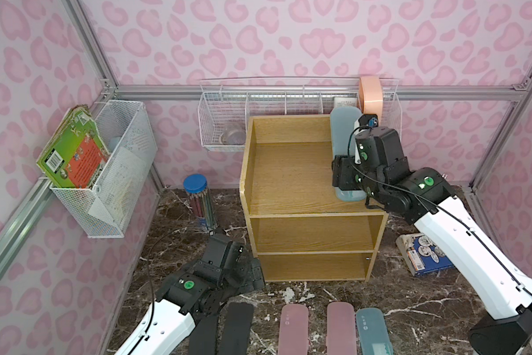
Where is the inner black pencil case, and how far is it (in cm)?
(236, 336), 86.9 cm
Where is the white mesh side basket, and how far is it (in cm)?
(107, 208), 74.0 cm
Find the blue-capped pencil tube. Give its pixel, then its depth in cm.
(195, 185), 97.0 cm
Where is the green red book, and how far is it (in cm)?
(75, 155), 73.4 cm
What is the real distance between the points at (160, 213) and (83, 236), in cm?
35.4
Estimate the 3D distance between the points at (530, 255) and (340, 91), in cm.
75.5
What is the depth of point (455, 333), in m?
0.880
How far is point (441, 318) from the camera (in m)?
0.907
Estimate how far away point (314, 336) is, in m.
0.879
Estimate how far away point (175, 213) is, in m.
1.171
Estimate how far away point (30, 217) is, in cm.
65.6
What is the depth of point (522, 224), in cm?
103.8
